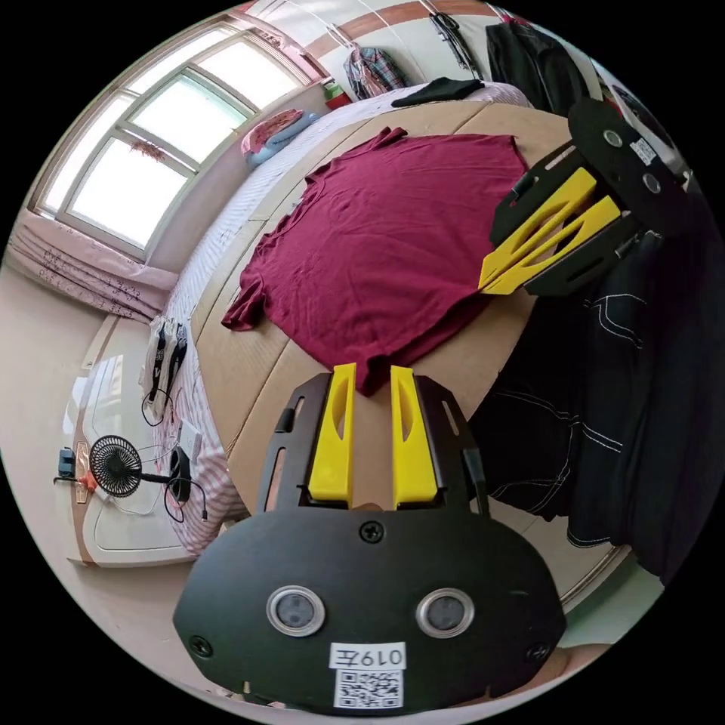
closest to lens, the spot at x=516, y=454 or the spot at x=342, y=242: The spot at x=516, y=454
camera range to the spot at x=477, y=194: 20.7 centimeters
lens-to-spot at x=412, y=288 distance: 22.3 centimeters
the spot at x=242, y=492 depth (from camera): 29.5 centimeters
